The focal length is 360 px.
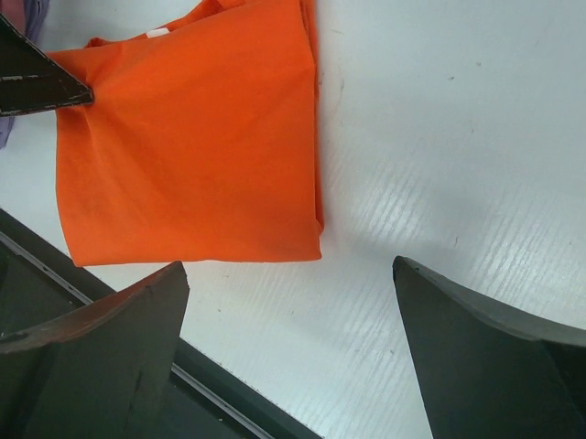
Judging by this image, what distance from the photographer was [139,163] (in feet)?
0.971

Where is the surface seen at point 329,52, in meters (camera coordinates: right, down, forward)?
(0.026, -0.126, 0.255)

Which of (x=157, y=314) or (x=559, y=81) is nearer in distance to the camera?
(x=157, y=314)

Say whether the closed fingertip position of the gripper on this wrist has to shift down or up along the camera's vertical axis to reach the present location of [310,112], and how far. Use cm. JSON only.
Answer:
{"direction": "up", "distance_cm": 9.9}

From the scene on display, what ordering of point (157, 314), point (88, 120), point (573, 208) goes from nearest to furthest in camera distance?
point (157, 314), point (573, 208), point (88, 120)

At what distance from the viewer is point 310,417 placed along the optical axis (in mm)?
262

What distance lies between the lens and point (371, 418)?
246 mm

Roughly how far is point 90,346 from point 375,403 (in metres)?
0.218

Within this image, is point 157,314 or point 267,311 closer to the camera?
point 157,314

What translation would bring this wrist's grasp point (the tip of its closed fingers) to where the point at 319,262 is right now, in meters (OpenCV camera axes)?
(0.020, 0.008, 0.109)

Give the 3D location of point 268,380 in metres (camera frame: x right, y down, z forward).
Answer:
(-0.019, 0.120, 0.275)

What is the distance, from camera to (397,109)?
238 mm

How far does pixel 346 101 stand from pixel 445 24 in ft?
0.258

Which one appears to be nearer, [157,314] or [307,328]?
[157,314]

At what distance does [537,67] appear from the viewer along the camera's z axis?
0.682ft

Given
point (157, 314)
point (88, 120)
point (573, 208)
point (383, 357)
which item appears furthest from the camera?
point (88, 120)

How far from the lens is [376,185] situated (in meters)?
0.243

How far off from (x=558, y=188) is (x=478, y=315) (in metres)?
0.168

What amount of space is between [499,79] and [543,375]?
211 millimetres

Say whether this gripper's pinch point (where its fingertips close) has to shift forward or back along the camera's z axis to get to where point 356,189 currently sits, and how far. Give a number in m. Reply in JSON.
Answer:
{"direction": "forward", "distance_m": 0.099}

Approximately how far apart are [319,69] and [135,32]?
0.191 metres

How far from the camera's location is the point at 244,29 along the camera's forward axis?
25.8 centimetres

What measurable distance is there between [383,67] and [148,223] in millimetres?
216

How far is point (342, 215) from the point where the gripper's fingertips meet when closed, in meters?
0.111

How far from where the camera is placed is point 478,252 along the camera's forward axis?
220mm

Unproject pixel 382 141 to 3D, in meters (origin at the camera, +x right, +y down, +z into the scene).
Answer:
(0.061, -0.058, 0.242)

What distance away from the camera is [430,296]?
4.31 inches
